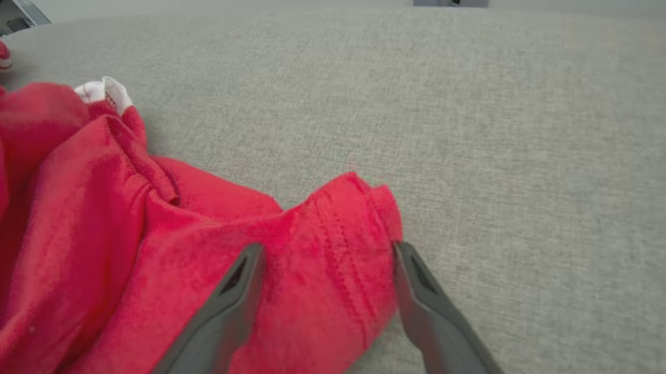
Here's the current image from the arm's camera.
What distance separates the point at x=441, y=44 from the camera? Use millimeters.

Its depth is about 194 millimeters.

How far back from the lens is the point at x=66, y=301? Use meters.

Close to 0.085 meters.

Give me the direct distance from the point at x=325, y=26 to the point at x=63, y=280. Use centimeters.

Close to 21.3 centimeters.

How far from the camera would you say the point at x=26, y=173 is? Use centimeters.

10.6 centimeters from the camera.

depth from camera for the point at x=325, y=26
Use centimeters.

22.9 centimeters.

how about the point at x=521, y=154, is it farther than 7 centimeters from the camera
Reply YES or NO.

YES

